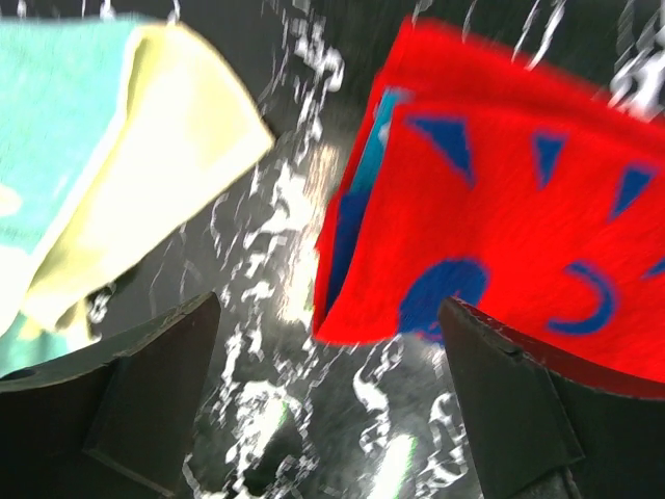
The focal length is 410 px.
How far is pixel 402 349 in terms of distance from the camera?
26.0cm

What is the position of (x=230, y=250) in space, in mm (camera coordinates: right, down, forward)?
(-67, -2, 261)

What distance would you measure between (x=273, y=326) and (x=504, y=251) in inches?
6.01

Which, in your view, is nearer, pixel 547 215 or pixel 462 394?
pixel 462 394

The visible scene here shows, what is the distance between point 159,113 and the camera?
9.31 inches

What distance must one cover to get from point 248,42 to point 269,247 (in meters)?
0.118

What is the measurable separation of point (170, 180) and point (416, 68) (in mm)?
156

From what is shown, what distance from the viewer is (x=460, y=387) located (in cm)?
12.6

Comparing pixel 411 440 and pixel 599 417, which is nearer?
pixel 599 417

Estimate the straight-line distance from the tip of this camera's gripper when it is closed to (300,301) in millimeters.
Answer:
116

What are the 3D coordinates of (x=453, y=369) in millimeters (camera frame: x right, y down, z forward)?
(40, 38, 134)

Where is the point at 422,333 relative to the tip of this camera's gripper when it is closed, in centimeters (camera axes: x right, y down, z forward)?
(4.7, 2.2, 5.9)

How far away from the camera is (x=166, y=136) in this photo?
0.240 meters

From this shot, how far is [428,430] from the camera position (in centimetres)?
27.5

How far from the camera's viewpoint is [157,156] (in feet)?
0.801

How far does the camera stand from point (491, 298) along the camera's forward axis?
21.1cm

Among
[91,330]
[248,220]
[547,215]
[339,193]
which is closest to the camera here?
[547,215]

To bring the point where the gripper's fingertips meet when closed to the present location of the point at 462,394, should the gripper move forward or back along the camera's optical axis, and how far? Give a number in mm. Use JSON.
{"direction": "back", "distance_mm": 26}

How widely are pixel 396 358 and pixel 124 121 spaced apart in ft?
0.727

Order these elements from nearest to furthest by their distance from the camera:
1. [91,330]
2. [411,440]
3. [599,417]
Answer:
[599,417]
[411,440]
[91,330]

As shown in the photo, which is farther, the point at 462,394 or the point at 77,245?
the point at 77,245

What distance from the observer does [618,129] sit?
0.638ft

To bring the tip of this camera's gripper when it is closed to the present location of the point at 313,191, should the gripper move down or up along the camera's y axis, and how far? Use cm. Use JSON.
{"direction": "up", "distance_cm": 5.6}

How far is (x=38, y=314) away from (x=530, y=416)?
29.0cm

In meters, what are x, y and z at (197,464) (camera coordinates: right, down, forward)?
(-0.110, 0.171, 0.325)

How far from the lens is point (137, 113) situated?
237mm

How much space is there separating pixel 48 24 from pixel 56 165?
81mm
